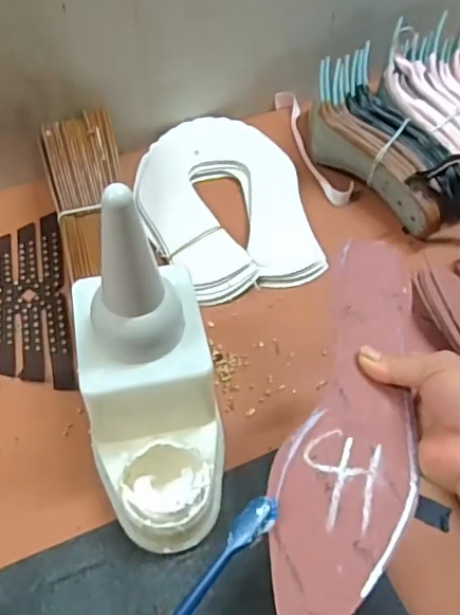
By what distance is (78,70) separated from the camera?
649mm

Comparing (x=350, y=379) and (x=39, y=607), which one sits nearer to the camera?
(x=350, y=379)

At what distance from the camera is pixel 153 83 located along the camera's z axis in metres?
0.687

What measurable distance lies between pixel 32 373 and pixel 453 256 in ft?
1.451

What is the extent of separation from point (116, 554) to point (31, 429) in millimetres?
138

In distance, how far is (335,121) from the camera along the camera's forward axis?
2.221 feet

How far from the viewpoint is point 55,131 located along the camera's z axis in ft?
2.105

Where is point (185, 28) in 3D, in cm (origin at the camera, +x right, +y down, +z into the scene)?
(-4.6, -29.1, 64.9)

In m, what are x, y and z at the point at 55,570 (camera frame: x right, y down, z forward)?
(-0.133, 0.199, 0.475)

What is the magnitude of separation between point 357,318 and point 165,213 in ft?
1.014

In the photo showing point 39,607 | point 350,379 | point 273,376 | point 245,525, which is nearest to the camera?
point 245,525

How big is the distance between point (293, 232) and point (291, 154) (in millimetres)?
128

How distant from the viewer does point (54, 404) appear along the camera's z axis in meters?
0.563

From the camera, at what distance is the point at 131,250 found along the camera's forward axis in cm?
39.7

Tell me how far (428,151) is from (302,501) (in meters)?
0.453

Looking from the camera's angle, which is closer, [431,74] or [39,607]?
[39,607]

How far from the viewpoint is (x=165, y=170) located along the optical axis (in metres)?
0.709

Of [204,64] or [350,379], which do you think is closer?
[350,379]

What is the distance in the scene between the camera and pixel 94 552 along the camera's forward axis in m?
0.483

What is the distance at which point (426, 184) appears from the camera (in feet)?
2.098

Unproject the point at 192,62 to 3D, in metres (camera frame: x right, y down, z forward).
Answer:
(-0.041, -0.267, 0.680)

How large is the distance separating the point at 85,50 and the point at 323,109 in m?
0.258

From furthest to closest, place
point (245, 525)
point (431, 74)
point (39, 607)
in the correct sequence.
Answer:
point (431, 74) → point (39, 607) → point (245, 525)
